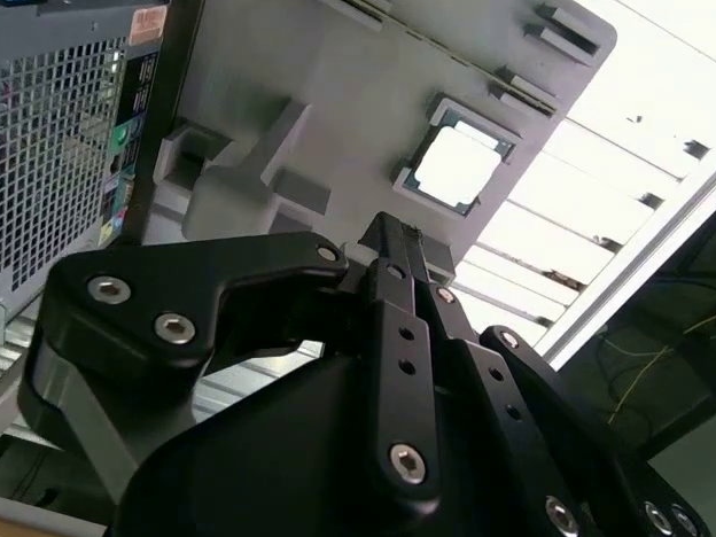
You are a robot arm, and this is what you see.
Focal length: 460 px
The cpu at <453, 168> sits 28.0 centimeters from the camera.
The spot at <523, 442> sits 7.6 centimeters from the camera.
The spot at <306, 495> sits 6.0 centimeters from the camera.
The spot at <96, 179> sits 24.6 centimeters from the camera.
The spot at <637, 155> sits 29.3 centimeters from the camera.
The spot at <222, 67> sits 26.8 centimeters from the camera.
